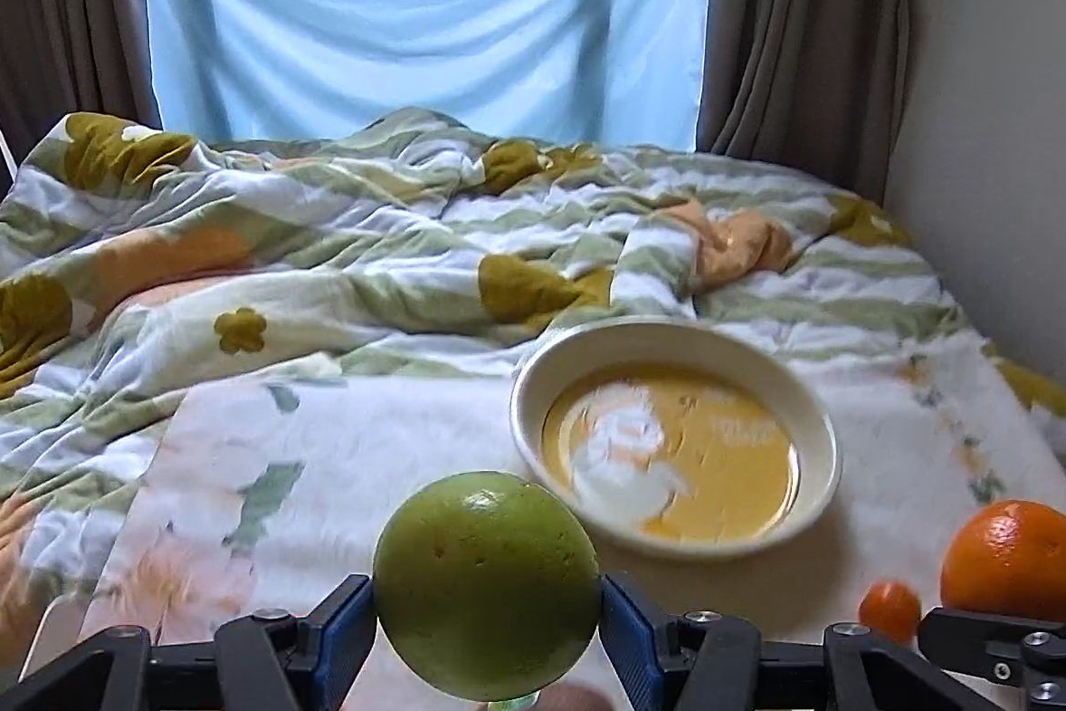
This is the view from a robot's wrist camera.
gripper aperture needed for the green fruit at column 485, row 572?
approx. 4.5 centimetres
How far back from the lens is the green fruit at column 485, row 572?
approx. 12.4 centimetres
